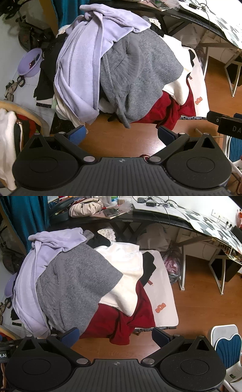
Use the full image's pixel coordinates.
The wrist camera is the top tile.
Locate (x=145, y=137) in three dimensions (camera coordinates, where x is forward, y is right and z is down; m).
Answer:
(0.949, 0.208, 0.312)

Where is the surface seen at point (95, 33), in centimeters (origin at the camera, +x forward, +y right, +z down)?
(29.7, -8.2, -21.1)

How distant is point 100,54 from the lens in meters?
0.304

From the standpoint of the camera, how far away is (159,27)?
559 mm

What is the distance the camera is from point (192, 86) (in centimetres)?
54.2

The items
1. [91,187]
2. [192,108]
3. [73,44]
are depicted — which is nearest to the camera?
[91,187]

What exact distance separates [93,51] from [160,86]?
0.808ft

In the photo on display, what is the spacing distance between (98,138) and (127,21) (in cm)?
88.1

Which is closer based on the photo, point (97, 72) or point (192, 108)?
point (97, 72)

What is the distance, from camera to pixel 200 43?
0.975 meters

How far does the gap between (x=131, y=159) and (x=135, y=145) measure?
931 millimetres

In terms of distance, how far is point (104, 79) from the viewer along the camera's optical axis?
1.087ft

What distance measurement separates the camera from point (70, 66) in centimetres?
30.6

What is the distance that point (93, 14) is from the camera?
31.1 centimetres

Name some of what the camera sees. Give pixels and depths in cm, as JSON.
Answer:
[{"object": "grey knit sweater", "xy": [140, 72], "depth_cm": 33.2}, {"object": "lilac basin", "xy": [29, 63], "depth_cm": 113.8}, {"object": "lilac garment", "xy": [84, 49], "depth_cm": 29.7}, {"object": "dark red garment", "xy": [166, 111], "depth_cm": 48.2}, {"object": "cream white garment", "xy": [177, 86], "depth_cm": 40.6}]

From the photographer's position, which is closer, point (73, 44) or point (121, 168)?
point (121, 168)

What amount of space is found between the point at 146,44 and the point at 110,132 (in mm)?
788

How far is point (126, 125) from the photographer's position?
0.416m
